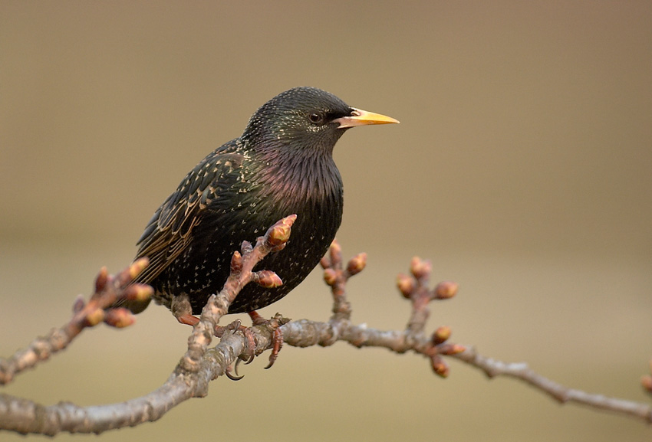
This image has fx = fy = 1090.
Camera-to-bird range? 38.8 cm
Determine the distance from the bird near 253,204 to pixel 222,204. 1.4 cm
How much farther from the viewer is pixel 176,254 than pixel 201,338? 10.1 cm
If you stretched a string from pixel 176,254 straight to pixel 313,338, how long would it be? 6.0 cm
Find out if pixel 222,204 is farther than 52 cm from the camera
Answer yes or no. no
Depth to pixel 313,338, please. 40.2 cm
